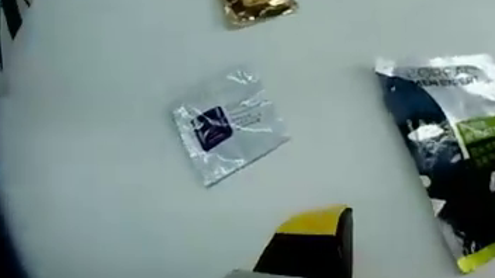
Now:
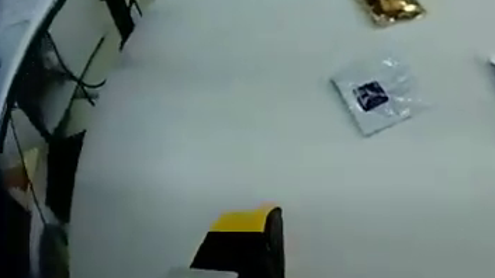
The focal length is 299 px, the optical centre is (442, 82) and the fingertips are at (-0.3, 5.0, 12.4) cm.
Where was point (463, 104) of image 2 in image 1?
[334, 132]
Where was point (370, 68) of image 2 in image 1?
[213, 86]
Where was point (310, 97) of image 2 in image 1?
[140, 134]
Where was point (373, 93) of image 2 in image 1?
[215, 124]
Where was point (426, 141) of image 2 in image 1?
[282, 190]
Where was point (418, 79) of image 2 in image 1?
[275, 99]
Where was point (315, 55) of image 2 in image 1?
[157, 72]
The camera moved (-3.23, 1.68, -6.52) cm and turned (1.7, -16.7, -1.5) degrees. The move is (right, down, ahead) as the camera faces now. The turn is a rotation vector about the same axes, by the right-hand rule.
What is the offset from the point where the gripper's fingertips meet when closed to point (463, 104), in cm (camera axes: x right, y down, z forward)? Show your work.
Same point in image 1: (334, 132)
Lens distortion: too large to triangulate
Estimated depth ≈ 24.8 cm
Right of the camera = (x - centre x) · depth / focal length = (463 - 442) · 24.8 / 299 = 1.7 cm
Down from the camera = (y - centre y) · depth / focal length = (104 - 82) · 24.8 / 299 = 1.8 cm
Offset = (right, down, depth) - fingertips = (1.7, 1.8, 24.8) - (-0.3, 5.0, 12.4) = (2.0, -3.2, 12.4) cm
Between the fingers? no
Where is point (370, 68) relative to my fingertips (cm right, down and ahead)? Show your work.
Same point in image 1: (213, 86)
Lens distortion: too large to triangulate
Estimated depth ≈ 24.9 cm
Right of the camera = (x - centre x) · depth / focal length = (370 - 442) · 24.9 / 299 = -6.0 cm
Down from the camera = (y - centre y) · depth / focal length = (68 - 82) · 24.9 / 299 = -1.2 cm
Offset = (right, down, depth) - fingertips = (-6.0, -1.2, 24.9) - (-0.3, 5.0, 12.4) = (-5.7, -6.2, 12.5) cm
Between the fingers? no
